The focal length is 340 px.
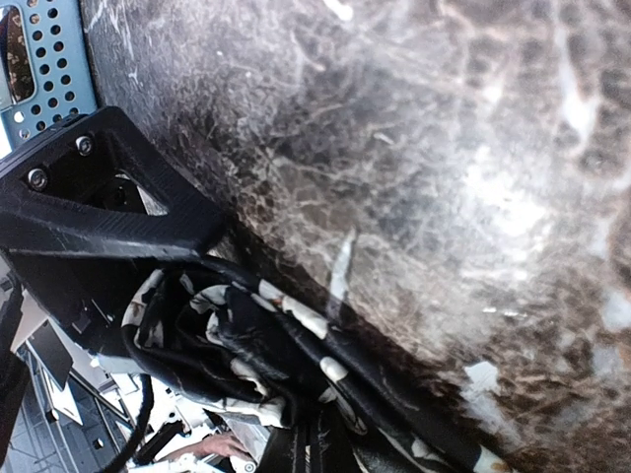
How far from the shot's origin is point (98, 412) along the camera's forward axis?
3.579 m

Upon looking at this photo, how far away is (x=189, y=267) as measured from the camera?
0.302 feet

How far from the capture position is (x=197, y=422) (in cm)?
90.4

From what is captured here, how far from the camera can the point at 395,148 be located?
41mm

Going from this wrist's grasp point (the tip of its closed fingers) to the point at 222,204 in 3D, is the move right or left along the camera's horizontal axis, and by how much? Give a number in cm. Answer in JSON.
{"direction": "left", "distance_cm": 2.5}

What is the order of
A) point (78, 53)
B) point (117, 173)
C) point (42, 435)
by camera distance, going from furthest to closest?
1. point (42, 435)
2. point (78, 53)
3. point (117, 173)

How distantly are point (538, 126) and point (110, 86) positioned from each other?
220 mm

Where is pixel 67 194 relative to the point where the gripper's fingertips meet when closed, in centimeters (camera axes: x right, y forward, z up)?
(-8.3, 0.3, 6.7)

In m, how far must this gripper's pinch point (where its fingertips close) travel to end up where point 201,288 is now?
0.048

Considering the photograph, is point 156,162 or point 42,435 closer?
point 156,162

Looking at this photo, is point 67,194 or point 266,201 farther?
point 67,194

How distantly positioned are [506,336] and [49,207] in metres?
0.113

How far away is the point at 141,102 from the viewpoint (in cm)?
12.6

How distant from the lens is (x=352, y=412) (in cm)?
7.0

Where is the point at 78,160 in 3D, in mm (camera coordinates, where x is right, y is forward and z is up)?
(-80, 97, 27)

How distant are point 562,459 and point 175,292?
100 mm

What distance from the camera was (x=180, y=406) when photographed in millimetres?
890

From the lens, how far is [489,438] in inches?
1.87

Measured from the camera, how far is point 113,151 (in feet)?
0.346

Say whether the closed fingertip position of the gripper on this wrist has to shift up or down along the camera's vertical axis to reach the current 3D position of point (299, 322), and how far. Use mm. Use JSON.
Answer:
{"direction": "up", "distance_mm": 33}

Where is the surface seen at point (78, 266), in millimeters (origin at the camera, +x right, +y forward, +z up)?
(-92, 114, -12)

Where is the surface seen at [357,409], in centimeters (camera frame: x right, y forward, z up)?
(1.1, 6.5, -3.7)

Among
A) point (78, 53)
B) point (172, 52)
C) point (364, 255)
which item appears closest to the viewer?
point (364, 255)

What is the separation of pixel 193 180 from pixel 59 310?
8.0cm

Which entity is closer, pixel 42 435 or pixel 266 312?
pixel 266 312

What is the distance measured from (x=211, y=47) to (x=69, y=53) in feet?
0.795

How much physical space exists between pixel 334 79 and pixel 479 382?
0.051 meters
